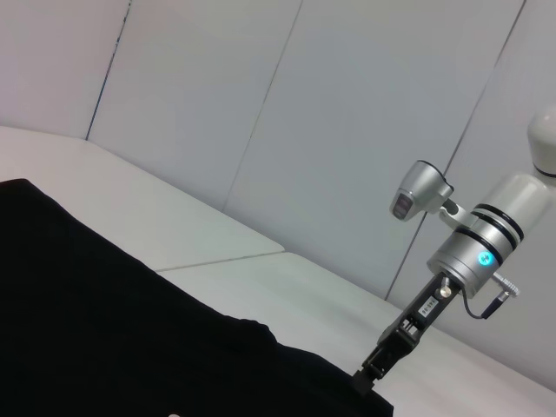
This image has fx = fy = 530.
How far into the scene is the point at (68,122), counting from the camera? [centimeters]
Around 111.9 cm.

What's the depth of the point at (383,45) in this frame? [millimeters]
About 906 mm from the camera.

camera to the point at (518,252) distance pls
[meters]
Its depth is about 0.829 m.

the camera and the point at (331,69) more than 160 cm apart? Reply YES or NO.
NO

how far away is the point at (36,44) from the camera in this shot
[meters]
About 1.003 m.

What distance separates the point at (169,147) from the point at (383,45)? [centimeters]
They're about 46.7 cm apart.

